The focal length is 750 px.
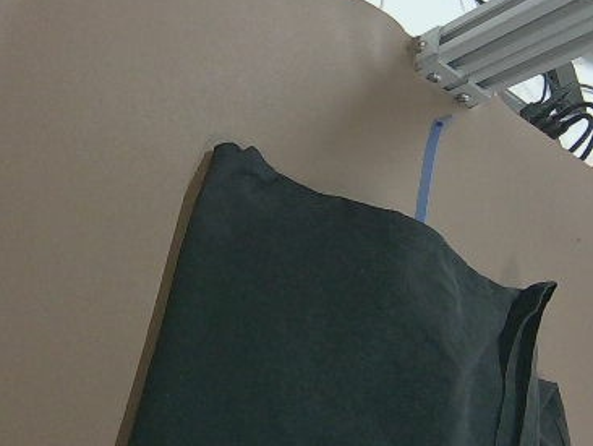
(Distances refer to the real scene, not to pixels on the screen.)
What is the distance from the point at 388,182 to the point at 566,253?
203 millimetres

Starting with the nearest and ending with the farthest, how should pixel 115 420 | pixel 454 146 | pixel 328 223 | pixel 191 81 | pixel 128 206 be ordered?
pixel 115 420 → pixel 128 206 → pixel 191 81 → pixel 328 223 → pixel 454 146

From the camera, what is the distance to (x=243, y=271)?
0.44m

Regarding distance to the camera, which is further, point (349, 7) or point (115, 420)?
point (349, 7)

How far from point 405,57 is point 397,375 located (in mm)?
235

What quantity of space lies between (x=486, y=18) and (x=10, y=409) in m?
0.39

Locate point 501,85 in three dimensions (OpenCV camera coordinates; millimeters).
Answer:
(153, -103, 561)

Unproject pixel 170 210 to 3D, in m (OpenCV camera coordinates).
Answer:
(-0.070, -0.007, 0.418)

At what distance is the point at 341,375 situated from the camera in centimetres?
46.3

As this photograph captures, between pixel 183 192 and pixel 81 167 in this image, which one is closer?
pixel 81 167

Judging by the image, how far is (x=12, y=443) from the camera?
34.3 cm

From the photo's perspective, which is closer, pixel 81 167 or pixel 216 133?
pixel 81 167

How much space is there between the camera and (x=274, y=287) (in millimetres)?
446

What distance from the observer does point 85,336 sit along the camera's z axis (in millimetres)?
374

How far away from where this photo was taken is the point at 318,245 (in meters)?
0.47

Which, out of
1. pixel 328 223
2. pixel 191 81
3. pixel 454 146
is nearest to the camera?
pixel 191 81

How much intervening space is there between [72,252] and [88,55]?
11.0 centimetres

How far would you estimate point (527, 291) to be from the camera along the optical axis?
23.15 inches

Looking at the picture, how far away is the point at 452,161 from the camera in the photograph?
57.4 cm

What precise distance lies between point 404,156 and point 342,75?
0.07 meters

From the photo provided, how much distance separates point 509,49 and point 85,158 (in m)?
0.30

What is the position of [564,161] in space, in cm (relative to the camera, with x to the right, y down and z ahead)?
(23.6, -5.4, 66.6)

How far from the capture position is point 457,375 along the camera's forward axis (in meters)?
0.52
